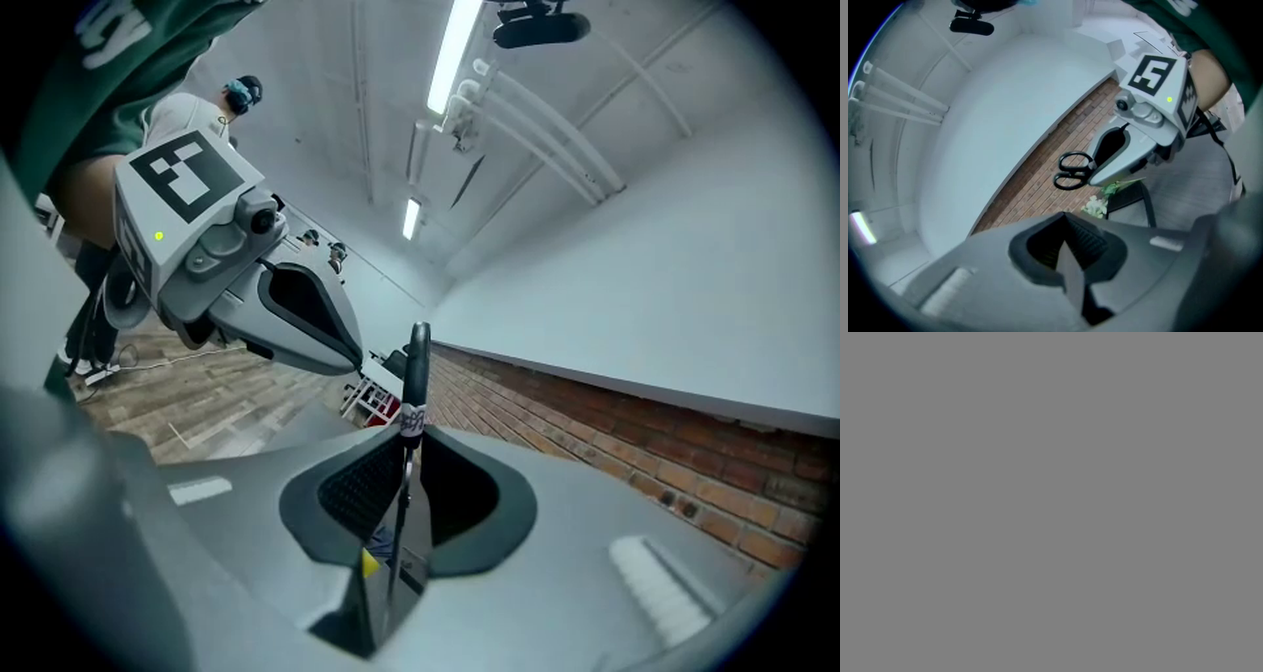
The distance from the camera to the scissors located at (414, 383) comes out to 0.10 m.
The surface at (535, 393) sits 0.86 m from the camera.
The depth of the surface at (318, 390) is 2.38 m.
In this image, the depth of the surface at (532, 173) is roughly 1.43 m.
